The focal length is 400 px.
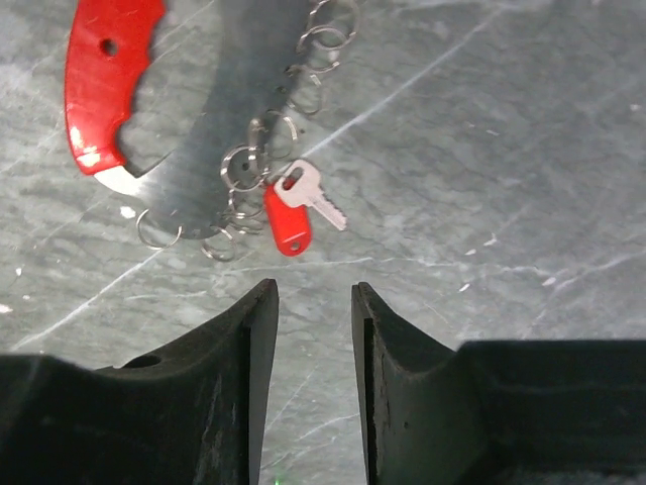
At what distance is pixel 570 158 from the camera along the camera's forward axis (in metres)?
0.250

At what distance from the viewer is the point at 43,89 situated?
0.553 ft

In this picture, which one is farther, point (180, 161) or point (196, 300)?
point (196, 300)

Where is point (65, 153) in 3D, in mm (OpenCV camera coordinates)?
(-124, -41, 184)

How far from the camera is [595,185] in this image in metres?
0.267

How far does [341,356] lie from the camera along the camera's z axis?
30.3 cm

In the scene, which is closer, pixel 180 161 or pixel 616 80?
pixel 180 161

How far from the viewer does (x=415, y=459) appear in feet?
0.207

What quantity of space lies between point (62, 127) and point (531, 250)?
0.966ft

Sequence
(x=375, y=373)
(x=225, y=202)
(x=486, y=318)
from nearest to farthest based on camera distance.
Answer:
(x=375, y=373) → (x=225, y=202) → (x=486, y=318)

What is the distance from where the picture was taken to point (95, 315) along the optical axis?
235mm

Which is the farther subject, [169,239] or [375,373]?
[169,239]

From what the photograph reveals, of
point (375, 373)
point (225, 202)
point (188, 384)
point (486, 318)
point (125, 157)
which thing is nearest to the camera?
point (188, 384)

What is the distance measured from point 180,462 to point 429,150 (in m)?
0.200

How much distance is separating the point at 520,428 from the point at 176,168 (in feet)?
0.653

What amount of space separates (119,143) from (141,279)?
0.081 metres

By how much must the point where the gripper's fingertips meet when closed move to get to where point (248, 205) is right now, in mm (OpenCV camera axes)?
(-42, -36, 69)

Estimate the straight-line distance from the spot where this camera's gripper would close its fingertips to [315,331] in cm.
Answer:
14.2

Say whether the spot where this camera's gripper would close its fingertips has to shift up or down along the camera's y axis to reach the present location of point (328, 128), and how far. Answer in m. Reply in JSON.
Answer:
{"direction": "up", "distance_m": 0.074}

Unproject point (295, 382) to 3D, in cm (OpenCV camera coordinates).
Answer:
(-2.7, 11.0, 30.7)

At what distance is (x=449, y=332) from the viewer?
0.316 metres

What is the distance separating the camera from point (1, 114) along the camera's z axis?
0.171m

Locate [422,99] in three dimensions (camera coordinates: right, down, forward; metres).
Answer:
(0.048, -0.074, 0.208)

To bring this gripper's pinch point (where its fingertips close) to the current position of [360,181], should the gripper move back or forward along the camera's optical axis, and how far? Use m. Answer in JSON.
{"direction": "forward", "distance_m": 0.077}

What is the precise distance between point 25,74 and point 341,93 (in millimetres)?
137

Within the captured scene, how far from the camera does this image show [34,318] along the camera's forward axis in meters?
0.227

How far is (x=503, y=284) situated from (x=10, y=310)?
0.321 meters
